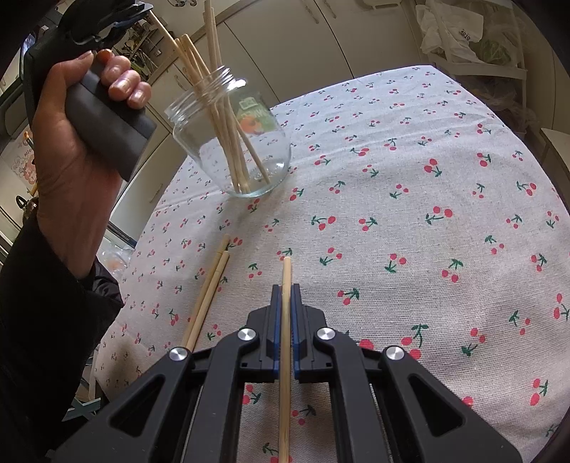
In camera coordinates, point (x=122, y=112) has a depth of 3.4in.
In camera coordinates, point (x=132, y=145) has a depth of 3.7in.
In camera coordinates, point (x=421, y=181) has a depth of 5.0in.
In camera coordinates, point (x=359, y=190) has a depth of 5.9in.
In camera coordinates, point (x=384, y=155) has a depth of 6.2in.
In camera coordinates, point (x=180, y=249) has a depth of 9.0in.
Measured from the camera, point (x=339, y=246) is 5.3in away.
